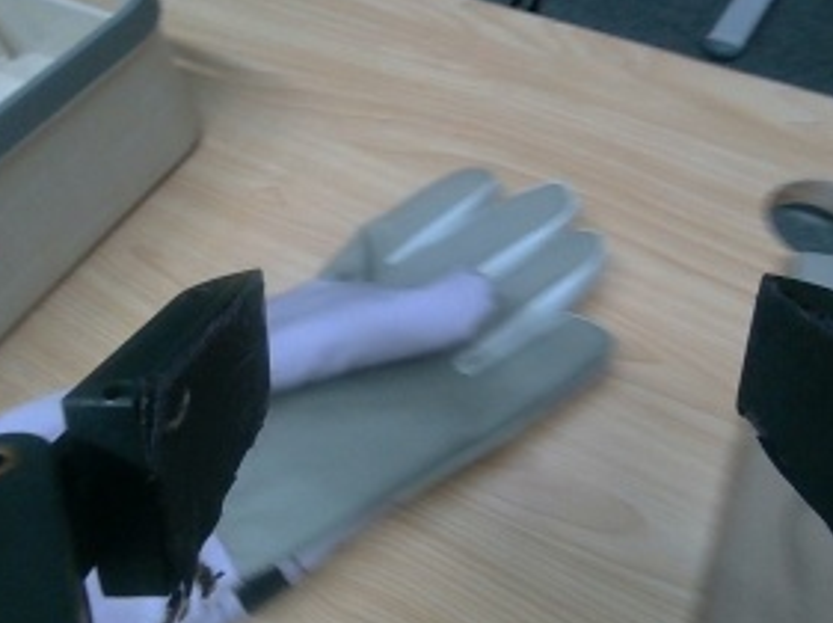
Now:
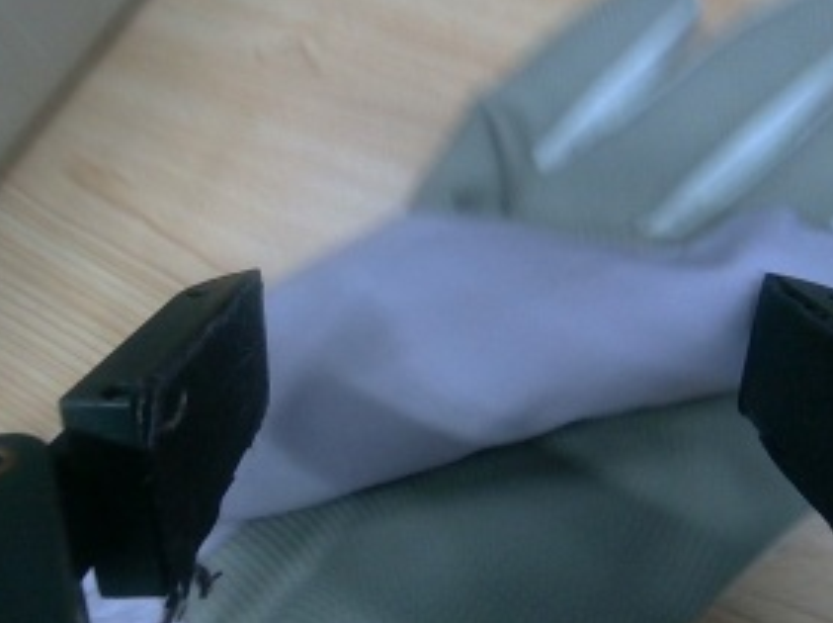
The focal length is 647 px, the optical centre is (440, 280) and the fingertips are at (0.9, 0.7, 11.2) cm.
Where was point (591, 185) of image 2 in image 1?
[415, 271]
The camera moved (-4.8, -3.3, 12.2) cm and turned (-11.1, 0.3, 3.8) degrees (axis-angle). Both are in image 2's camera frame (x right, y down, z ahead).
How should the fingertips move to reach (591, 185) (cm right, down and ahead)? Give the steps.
In image 1: (415, 271)
Lens distortion: small
Without the rotation = (415, 271) rotated by (11.1, -0.3, -3.8) degrees = (406, 146)
Parallax in x = 406 - 591 = -185 px
Pixels from centre = 406 - 440 = -34 px
Depth = (focal length × move right - pixels from centre × move ahead) / parallax = (647 × (-4.8) - (-34) × 12.2) / (-185) = (-3105.6 - (-414.8)) / (-185) = -2690.8 / (-185) = 14.5 cm
Right of the camera = (x - centre x) × depth / focal length = (591 - 440) × 14.5 / 647 = 3.4 cm
Down from the camera = (y - centre y) × depth / focal length = (185 - 280) × 14.5 / 647 = -2.1 cm
From the fingertips = (right, down, depth) - fingertips = (3.4, -2.1, 14.5) - (0.9, 0.7, 11.2) = (2.5, -2.8, 3.3) cm
Is that point where the fingertips would close? no
